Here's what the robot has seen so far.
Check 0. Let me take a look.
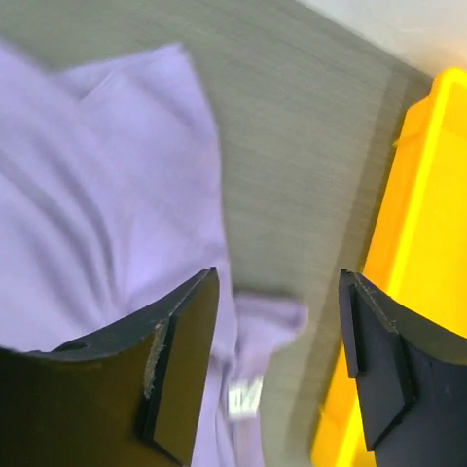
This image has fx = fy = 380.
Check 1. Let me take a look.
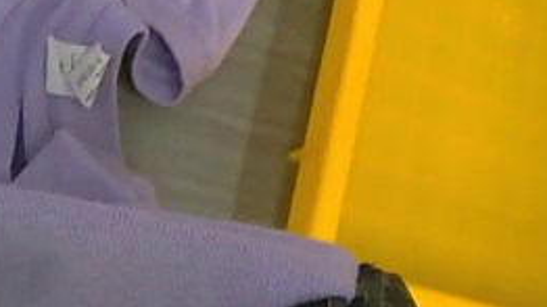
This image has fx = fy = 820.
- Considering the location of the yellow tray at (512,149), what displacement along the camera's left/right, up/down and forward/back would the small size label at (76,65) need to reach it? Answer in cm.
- right by 20.2 cm, down by 2.8 cm, forward by 12.8 cm
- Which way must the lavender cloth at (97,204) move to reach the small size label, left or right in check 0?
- right
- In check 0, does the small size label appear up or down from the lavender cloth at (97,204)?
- down
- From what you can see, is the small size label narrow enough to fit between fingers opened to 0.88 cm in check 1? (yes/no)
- no
